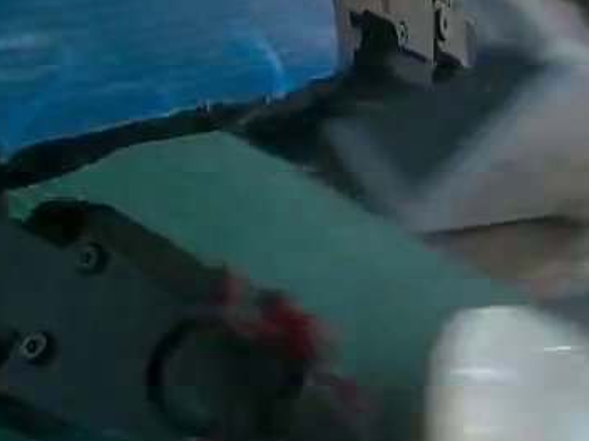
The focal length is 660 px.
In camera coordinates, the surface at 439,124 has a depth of 170 cm.
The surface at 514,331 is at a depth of 35 cm.
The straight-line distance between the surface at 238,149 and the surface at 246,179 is 3 cm.
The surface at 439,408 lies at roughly 25 cm from the camera.
